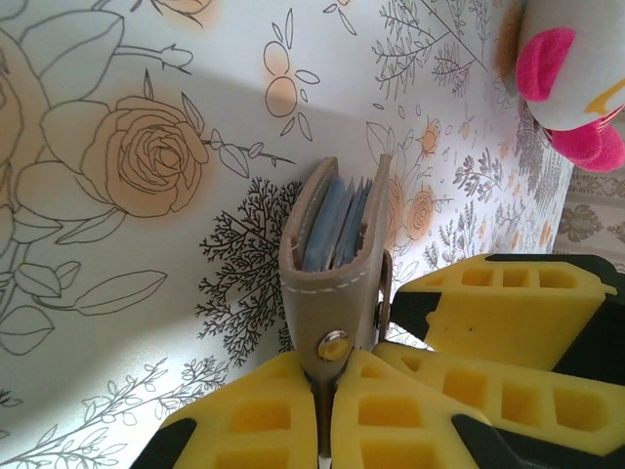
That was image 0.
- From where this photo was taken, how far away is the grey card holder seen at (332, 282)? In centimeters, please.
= 6.7
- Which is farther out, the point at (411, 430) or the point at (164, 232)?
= point at (164, 232)
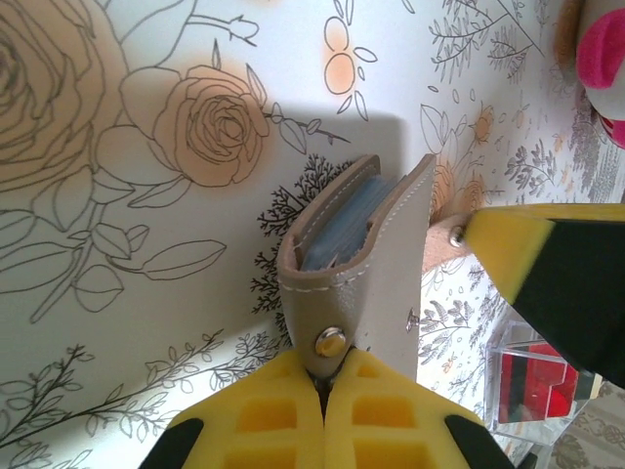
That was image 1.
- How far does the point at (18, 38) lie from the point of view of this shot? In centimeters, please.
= 5.9
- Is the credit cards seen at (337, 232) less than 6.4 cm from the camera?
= no
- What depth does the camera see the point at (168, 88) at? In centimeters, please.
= 7.6
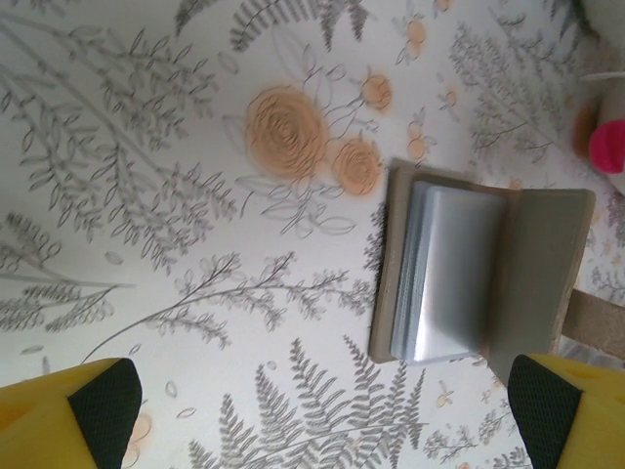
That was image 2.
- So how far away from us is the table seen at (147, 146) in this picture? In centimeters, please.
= 13.3
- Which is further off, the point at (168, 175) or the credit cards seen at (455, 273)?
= credit cards seen at (455, 273)
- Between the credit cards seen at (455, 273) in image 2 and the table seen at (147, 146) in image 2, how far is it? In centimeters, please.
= 16.3
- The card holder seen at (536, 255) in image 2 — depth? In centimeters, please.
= 20.0
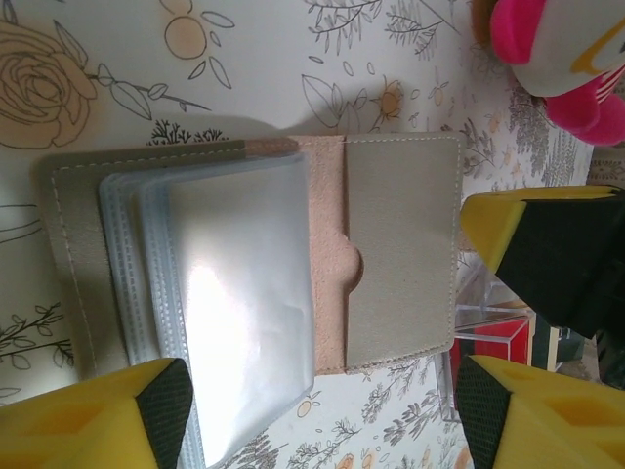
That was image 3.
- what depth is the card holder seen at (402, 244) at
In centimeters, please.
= 15.9
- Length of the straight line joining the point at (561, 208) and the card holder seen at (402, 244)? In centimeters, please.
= 6.5
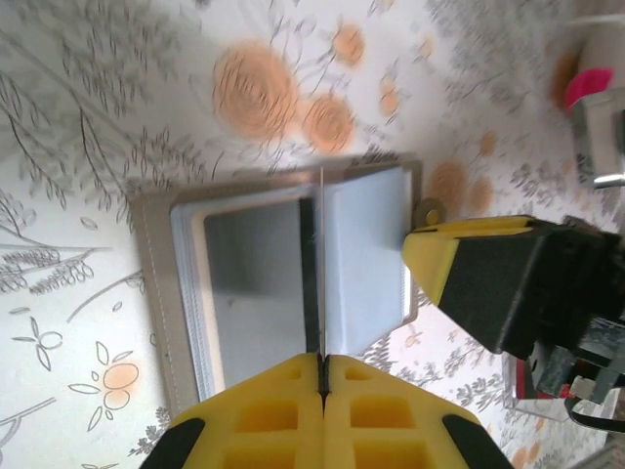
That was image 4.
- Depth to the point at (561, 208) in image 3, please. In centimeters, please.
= 15.2
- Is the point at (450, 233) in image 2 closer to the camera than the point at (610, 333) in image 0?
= no
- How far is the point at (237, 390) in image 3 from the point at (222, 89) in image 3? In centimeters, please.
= 9.3
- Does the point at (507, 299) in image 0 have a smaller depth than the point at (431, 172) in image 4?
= yes
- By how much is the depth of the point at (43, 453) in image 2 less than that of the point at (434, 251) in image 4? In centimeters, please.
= 12.4
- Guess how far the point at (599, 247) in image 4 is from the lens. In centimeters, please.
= 15.6
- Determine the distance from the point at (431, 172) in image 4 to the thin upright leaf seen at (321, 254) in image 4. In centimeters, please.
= 10.3
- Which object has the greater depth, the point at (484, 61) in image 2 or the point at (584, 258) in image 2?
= point at (584, 258) in image 2
